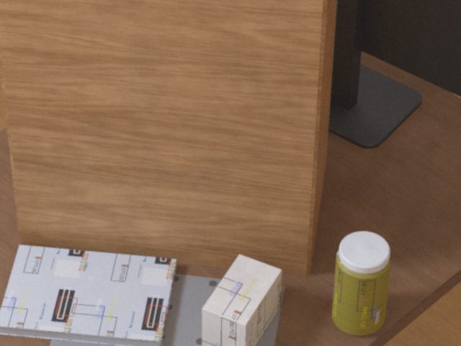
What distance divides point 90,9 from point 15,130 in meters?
0.259

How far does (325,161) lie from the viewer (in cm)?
258.8

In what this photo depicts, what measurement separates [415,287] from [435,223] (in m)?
0.142

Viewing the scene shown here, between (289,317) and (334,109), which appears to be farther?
(334,109)

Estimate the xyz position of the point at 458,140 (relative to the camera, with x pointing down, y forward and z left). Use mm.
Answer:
(-52, 2676, -372)

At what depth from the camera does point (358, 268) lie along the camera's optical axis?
2273 millimetres

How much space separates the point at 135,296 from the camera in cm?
239.5

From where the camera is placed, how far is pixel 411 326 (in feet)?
11.851

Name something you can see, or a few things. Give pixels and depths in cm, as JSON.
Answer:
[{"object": "jar", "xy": [361, 283], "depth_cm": 228.8}, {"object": "monitor", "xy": [397, 42], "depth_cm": 259.1}]

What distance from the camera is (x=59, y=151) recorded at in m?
2.348

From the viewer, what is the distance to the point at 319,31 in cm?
213.3

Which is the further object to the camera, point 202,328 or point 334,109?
point 334,109

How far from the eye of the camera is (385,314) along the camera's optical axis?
93.42 inches

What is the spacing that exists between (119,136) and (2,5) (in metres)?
0.262

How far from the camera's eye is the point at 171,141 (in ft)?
7.560

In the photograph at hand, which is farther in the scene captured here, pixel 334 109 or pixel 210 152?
pixel 334 109

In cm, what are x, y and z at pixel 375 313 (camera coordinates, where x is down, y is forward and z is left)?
(20.0, 233.8, -20.7)

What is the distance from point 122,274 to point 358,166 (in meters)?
0.446
